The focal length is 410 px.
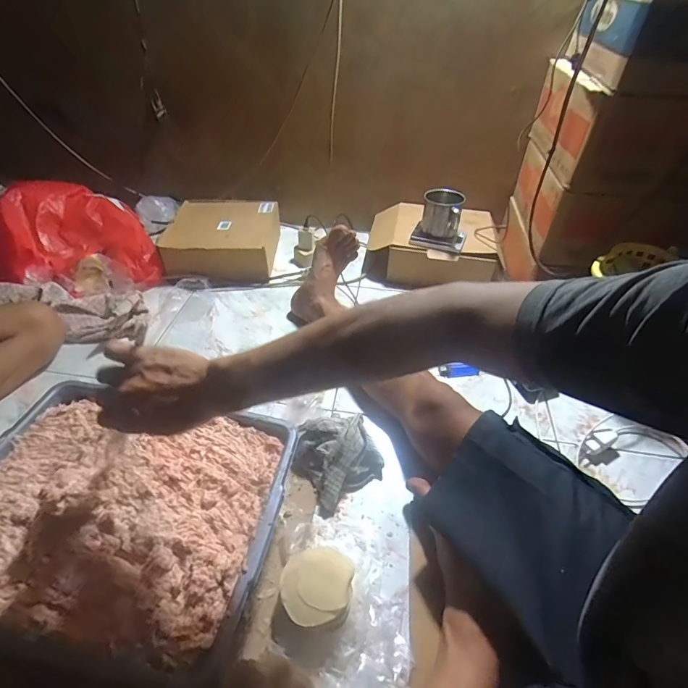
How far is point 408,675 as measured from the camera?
473 millimetres

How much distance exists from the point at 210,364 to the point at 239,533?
220 millimetres

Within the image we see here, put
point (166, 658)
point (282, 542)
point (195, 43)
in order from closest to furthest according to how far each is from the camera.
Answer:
point (166, 658)
point (282, 542)
point (195, 43)

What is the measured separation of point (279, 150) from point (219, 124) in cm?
17.0

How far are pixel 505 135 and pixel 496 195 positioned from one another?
17.0 cm

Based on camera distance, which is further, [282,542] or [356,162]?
[356,162]

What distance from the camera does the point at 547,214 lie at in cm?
81.9

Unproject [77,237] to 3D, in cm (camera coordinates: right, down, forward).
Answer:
(-65.3, -26.0, 100.2)

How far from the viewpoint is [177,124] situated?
43.46 inches

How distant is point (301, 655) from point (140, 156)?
1.263m

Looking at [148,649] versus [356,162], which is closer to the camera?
[148,649]

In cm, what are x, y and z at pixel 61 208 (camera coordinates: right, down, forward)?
(-67.6, -32.3, 97.9)

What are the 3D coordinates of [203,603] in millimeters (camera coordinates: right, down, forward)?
(-143, 265, 418)

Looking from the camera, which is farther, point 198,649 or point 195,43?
point 195,43

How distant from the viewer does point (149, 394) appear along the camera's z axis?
377mm

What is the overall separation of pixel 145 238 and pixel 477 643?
3.558 feet

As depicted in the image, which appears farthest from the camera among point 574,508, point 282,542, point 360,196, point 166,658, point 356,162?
point 360,196

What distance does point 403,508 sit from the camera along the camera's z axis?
2.029 ft

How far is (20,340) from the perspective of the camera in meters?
0.748

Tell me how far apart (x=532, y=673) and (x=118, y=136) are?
142.4cm

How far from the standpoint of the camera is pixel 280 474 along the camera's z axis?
0.522 meters

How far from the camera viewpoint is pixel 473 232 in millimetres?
1037

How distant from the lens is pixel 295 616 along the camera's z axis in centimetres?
47.6
